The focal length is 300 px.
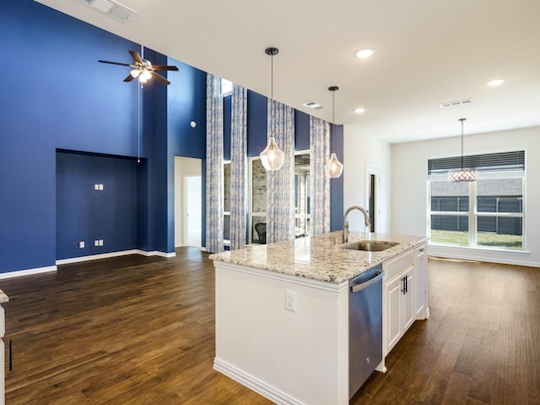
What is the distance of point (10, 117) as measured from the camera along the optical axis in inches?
202

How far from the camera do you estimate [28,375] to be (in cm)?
233

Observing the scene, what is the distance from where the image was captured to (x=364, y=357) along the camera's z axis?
2.08 metres

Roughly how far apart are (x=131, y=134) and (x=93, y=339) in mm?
5036

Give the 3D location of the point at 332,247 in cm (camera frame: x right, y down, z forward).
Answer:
(58, 42, 276)

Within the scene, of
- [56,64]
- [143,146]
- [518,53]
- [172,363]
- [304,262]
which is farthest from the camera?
[143,146]

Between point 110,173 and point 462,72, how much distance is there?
696cm

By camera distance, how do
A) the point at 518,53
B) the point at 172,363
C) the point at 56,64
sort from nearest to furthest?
the point at 172,363
the point at 518,53
the point at 56,64

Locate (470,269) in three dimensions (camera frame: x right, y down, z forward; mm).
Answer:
(3963, 1325, 5872)

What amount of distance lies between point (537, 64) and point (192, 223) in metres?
8.04

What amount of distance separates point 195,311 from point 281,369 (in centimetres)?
191

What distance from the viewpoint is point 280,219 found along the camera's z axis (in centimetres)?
637

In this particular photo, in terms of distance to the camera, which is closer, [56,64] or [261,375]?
[261,375]

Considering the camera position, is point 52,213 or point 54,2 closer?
point 54,2

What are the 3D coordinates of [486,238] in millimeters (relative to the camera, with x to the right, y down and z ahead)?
(4897, 815, 6684)

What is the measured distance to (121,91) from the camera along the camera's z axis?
6588 millimetres

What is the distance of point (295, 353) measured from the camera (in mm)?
1940

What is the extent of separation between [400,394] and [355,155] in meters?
4.85

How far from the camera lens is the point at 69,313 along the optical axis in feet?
11.8

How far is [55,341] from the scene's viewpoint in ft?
9.44

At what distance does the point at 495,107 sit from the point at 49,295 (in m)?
7.28

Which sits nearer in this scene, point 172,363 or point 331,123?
point 172,363

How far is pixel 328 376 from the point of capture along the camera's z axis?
70.3 inches
